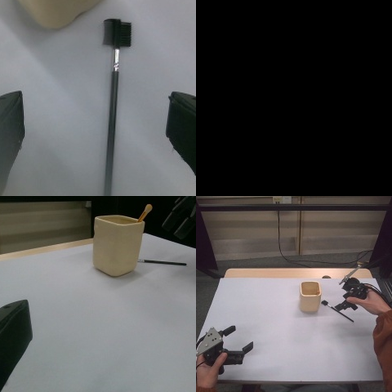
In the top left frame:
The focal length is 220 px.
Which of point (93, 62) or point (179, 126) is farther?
point (93, 62)

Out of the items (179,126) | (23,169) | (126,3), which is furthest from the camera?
(126,3)

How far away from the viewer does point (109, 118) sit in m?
0.190

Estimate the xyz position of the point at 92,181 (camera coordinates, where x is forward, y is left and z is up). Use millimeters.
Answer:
(183, 5, -70)

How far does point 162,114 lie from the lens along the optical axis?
19.5 centimetres

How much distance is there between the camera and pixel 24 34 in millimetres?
193

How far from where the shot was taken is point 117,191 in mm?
184

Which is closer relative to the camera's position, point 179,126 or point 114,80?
point 179,126

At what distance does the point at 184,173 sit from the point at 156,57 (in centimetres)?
10.3

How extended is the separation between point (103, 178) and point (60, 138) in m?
0.049

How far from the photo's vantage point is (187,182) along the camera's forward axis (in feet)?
0.622

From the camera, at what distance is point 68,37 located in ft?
0.642

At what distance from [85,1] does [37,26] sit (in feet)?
0.173

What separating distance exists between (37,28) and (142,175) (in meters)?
0.160

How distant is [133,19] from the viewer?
203 millimetres

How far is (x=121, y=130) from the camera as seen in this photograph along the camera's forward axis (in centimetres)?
19.0

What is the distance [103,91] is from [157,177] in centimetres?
8.6

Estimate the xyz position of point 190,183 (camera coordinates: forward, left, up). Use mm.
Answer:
(190, -76, -71)

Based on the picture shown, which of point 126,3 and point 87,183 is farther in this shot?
point 126,3

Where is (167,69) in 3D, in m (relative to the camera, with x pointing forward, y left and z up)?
(0.200, -0.062, 0.025)

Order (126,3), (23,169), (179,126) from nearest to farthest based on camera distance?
(179,126)
(23,169)
(126,3)

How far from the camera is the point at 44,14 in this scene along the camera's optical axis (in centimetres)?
16.5

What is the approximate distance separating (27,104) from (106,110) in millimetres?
70
